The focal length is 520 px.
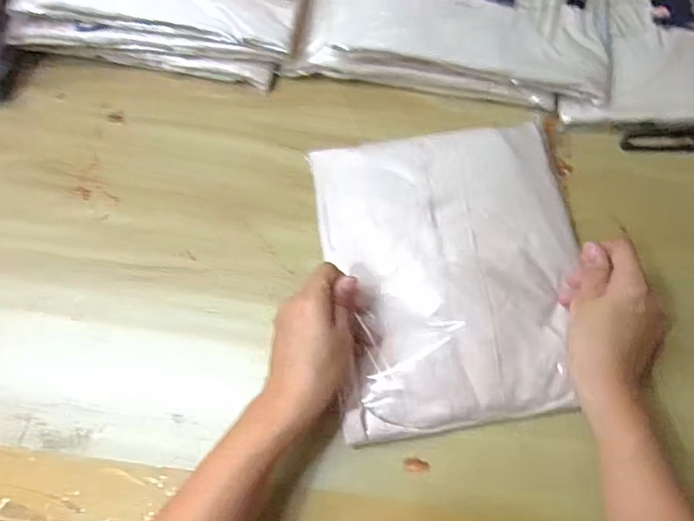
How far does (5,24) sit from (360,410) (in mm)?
488

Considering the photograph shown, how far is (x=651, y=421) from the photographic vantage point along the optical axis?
34.2 cm

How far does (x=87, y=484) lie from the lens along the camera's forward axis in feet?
1.279

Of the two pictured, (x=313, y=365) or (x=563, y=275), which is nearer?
(x=313, y=365)

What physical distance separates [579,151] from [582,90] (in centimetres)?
5.4

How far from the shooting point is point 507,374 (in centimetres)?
37.5

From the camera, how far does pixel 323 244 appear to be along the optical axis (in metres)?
0.438

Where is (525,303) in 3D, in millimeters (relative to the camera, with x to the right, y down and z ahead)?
(140, 34, 394)

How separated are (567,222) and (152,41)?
404 mm

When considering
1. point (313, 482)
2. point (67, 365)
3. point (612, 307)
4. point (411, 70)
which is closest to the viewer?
point (612, 307)

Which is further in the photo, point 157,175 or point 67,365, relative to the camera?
point 157,175

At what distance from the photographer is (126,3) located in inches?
18.27

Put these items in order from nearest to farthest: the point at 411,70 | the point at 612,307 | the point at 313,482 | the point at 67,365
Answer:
the point at 612,307 → the point at 313,482 → the point at 67,365 → the point at 411,70

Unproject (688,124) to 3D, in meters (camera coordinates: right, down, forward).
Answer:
(0.310, -0.123, 0.451)

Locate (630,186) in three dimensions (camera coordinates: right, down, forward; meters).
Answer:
(0.256, -0.066, 0.451)

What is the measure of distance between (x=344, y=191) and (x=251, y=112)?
0.472 ft

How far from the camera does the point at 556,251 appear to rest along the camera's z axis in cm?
41.0

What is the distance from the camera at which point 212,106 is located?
51.8cm

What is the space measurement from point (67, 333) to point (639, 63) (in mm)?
557

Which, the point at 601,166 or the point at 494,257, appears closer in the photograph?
the point at 494,257

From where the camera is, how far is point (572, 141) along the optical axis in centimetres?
46.9

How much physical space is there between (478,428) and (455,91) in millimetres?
304

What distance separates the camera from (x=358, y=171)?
444mm
